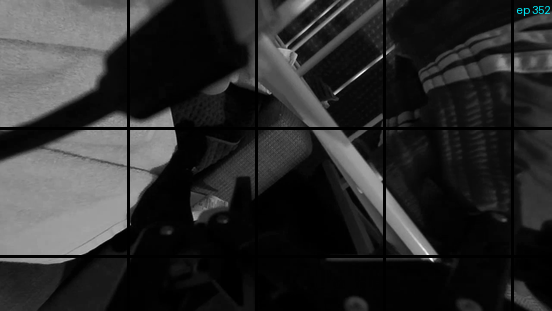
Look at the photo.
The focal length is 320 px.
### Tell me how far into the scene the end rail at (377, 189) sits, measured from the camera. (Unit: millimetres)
It's roughly 200 mm from the lens.

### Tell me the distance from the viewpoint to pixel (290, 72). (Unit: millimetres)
Around 174 mm.

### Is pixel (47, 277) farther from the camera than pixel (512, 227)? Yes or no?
yes

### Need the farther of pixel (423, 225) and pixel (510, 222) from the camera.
Pixel (423, 225), by depth.

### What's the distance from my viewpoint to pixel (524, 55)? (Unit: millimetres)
I'd estimate 169 mm.

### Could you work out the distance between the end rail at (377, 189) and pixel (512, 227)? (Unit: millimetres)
They're about 91 mm apart.

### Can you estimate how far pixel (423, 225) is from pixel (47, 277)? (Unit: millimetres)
Around 716 mm, point to point.

